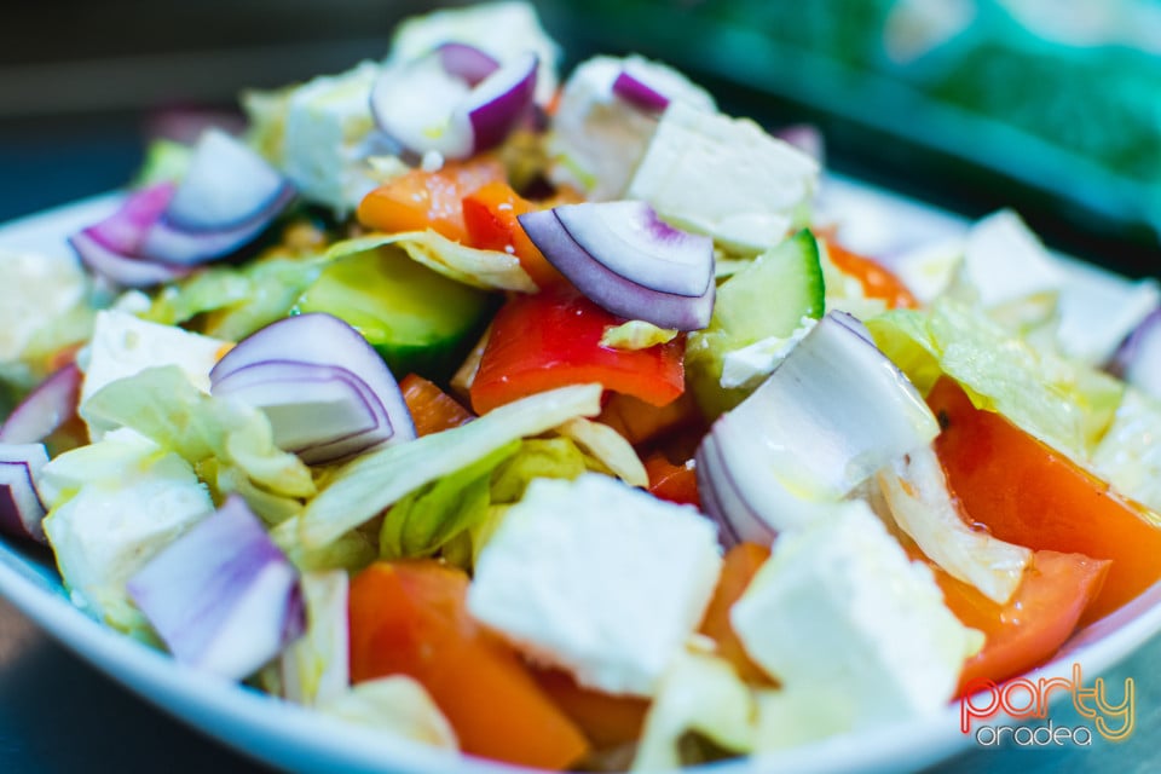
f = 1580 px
How much further away from here is the cucumber slice seen at x=403, y=310 than the shredded lettuce seen at x=433, y=460?
approximately 3 centimetres

How much further away from here is the green lettuce seen at x=201, y=428 than the diced cheese seen at x=596, y=581?
approximately 3 centimetres

What's the range from the camera to the red onion slice seen at x=813, y=431?
approximately 19 centimetres

